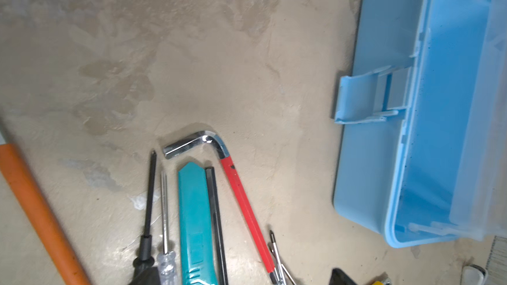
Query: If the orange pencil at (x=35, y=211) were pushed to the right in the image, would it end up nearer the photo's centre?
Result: yes
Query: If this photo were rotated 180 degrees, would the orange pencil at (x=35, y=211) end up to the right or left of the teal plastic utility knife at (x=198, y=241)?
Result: right
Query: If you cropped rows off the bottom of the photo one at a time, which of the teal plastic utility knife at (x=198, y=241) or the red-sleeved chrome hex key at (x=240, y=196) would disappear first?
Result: the teal plastic utility knife
